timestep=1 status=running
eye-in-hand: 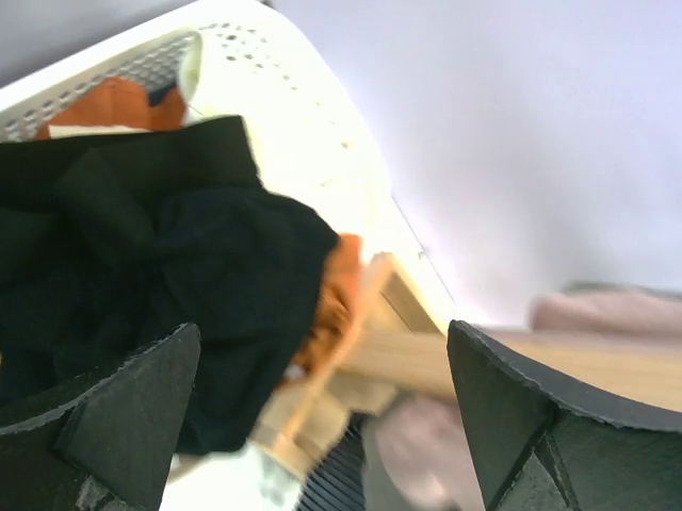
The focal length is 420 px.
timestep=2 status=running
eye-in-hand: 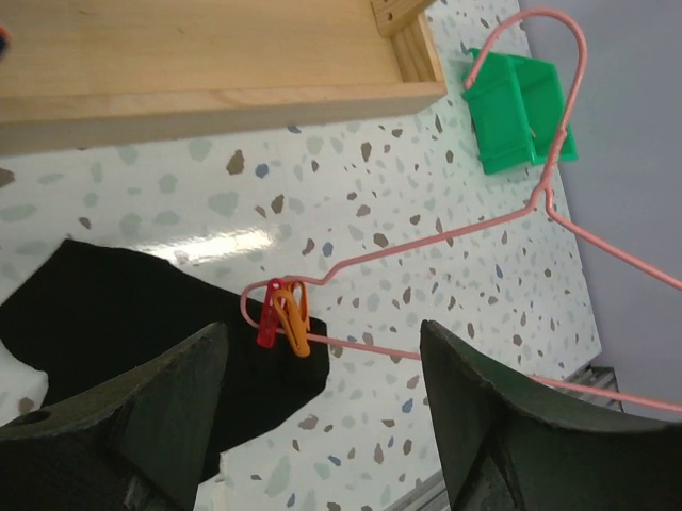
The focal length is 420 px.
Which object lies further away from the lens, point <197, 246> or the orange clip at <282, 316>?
point <197, 246>
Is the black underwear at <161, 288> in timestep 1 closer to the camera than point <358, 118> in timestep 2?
yes
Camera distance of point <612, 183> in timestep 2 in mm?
around 664 mm
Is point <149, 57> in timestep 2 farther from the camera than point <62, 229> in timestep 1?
yes
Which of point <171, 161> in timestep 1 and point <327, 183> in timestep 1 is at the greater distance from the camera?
point <327, 183> in timestep 1
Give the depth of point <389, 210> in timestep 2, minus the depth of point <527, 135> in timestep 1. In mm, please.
84 mm
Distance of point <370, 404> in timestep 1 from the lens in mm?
around 394 mm
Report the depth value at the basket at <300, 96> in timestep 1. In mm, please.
around 378 mm
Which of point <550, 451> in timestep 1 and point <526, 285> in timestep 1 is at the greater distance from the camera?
point <526, 285> in timestep 1
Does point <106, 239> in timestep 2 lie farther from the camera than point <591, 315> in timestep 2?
no
